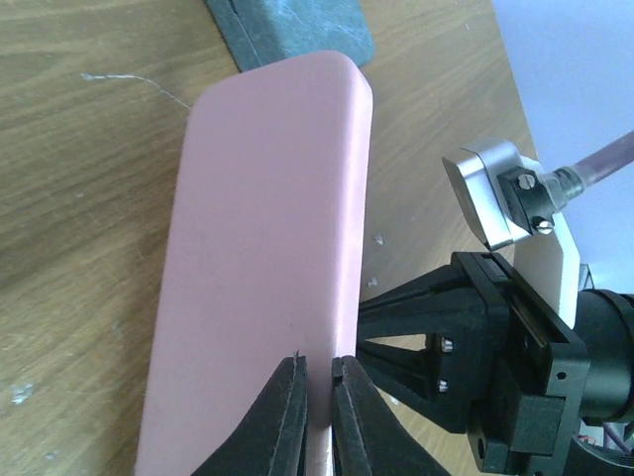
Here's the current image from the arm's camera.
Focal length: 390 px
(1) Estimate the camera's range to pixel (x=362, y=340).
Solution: Approx. 18.1 cm
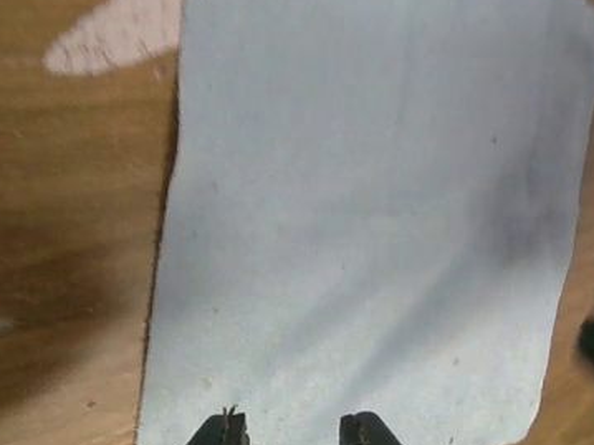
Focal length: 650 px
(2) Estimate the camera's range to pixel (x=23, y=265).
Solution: Approx. 10.0 cm
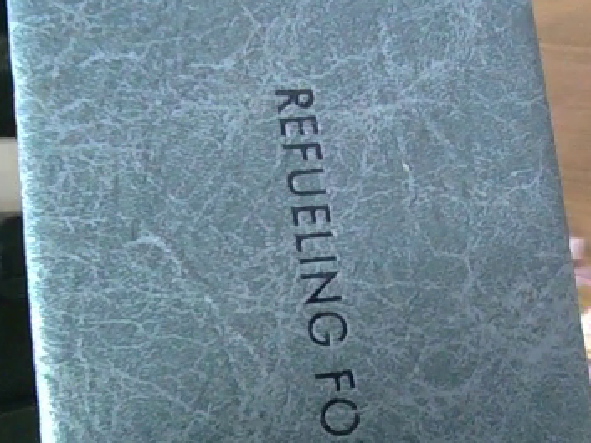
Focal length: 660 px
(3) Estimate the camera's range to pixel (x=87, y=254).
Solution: Approx. 8.0 cm
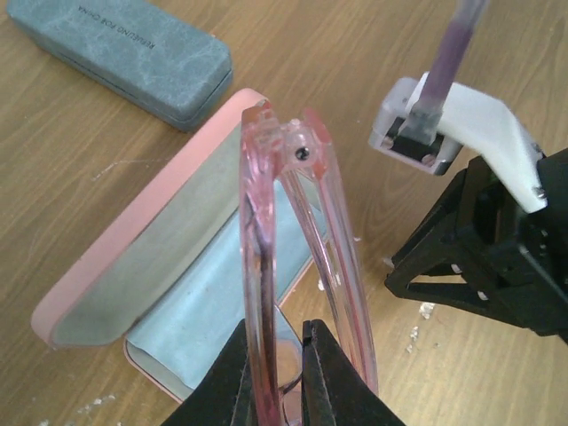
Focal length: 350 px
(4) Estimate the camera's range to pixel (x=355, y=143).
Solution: Approx. 27.8 cm
